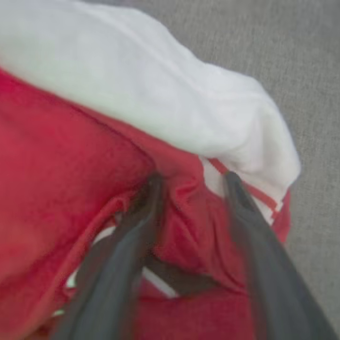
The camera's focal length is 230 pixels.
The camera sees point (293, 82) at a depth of 5.1 inches.
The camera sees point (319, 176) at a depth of 4.7 inches.
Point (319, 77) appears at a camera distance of 5.2 inches.
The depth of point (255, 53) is 5.2 inches.
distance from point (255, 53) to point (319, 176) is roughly 3.3 inches
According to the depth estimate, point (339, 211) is 4.6 inches from the camera.
